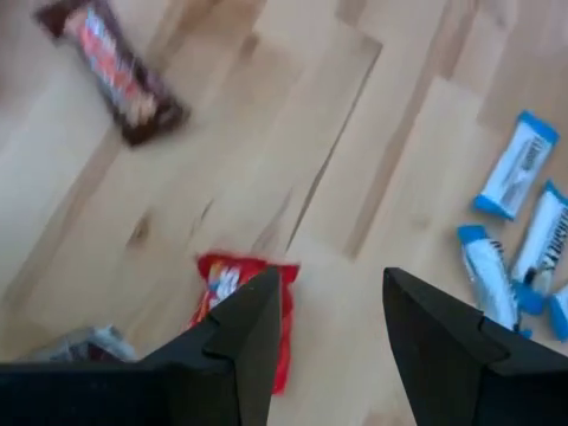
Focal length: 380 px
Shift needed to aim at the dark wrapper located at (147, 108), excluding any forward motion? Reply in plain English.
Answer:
The move is 9.8 centimetres to the left and 3.9 centimetres up.
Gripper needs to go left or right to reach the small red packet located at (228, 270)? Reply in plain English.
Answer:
Left, that's it.
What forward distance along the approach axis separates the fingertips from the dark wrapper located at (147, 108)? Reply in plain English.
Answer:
Roughly 13.2 centimetres ahead of the tips.
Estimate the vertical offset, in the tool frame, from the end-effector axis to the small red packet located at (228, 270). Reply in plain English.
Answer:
In the gripper frame, the vertical correction needed to align with the small red packet located at (228, 270) is 4.8 centimetres down.
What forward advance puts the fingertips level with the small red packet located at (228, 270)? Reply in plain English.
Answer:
The small red packet located at (228, 270): 9.7 centimetres.
